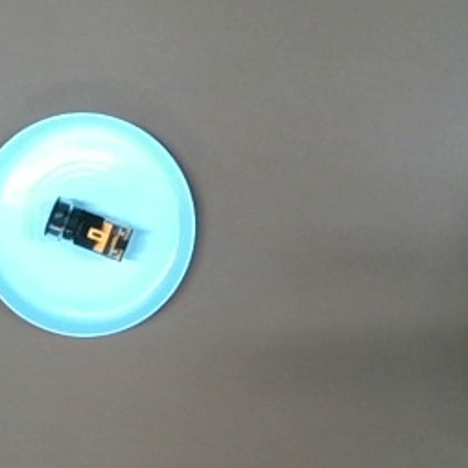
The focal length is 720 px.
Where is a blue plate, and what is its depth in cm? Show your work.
Location: (94, 161)
Opposite edges: (83, 113), (83, 336)
Apparent span = 336 - 113 = 223 px
Real span ≈ 18.6 cm
Distance = focal length · real span / apparent span = 720 · 18.6 / 223 = 60.1 cm
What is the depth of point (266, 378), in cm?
62.4
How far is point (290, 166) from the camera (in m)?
0.60
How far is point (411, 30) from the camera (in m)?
0.59
